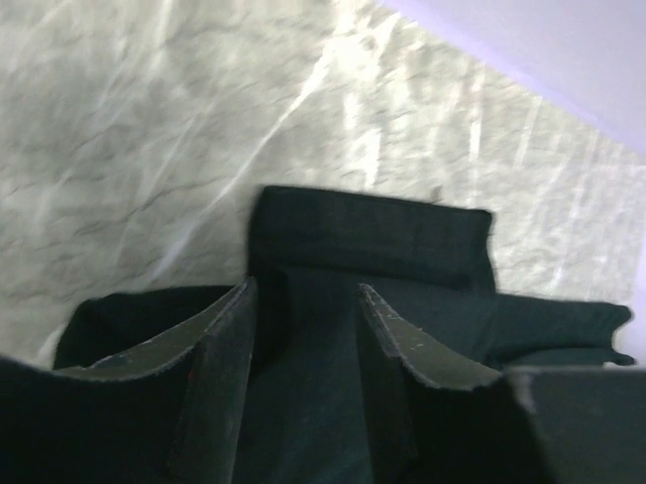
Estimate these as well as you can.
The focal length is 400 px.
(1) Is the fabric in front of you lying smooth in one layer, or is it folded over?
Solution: Folded over
(2) What distance separates the point at (373, 234) from the camera? (Unit: m)
Solution: About 0.207 m.
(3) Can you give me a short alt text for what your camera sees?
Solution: Dark cloth lies on a scuffed grey surface beneath two black gripper fingers.
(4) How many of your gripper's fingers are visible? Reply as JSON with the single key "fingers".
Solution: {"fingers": 2}
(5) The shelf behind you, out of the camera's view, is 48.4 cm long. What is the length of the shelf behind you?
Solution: 48.4 cm
